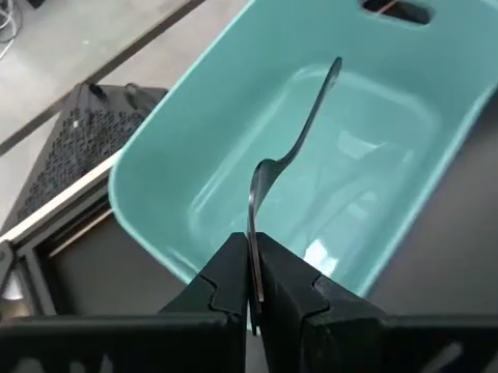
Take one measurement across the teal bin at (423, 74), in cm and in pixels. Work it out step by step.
Real size ≈ 14.9 cm
Edges: (208, 49), (429, 195)
Size in the image = sqrt((429 - 208)^2 + (195 - 49)^2) = 265 px
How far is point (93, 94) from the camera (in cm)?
72.7
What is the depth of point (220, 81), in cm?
21.9
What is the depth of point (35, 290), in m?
0.245
